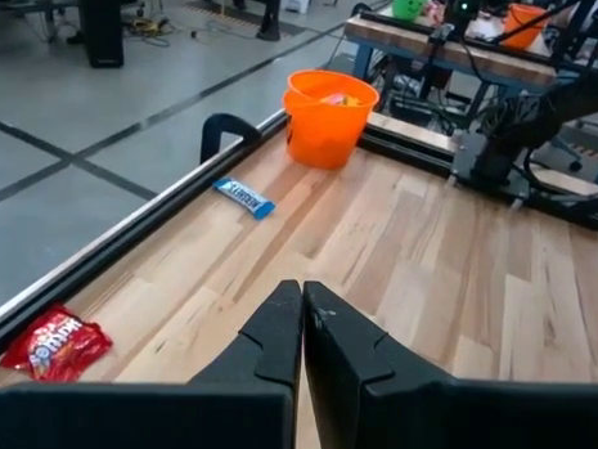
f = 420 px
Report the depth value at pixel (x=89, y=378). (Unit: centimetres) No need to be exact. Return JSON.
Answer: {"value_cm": 34}
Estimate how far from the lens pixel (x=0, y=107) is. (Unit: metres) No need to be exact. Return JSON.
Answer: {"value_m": 2.36}
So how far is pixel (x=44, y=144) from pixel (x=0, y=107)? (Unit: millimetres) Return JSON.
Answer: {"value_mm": 543}
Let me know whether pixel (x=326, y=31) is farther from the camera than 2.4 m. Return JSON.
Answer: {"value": true}
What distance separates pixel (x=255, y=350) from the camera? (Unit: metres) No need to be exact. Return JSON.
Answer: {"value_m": 0.07}
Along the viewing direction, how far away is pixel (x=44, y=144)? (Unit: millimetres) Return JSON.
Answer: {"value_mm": 2143}
